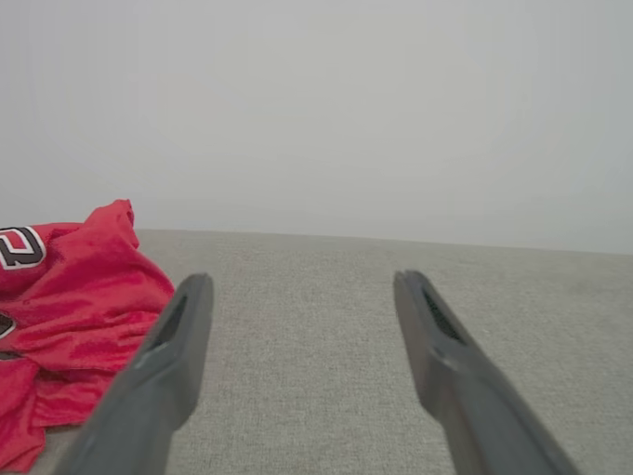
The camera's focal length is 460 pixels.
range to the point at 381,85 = 22.1 inches
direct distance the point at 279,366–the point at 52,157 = 18.2 inches
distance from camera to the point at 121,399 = 2.7 inches
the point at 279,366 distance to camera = 11.8 inches
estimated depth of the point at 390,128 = 23.2 inches
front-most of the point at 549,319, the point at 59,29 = The point at 549,319
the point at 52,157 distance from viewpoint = 22.7 inches
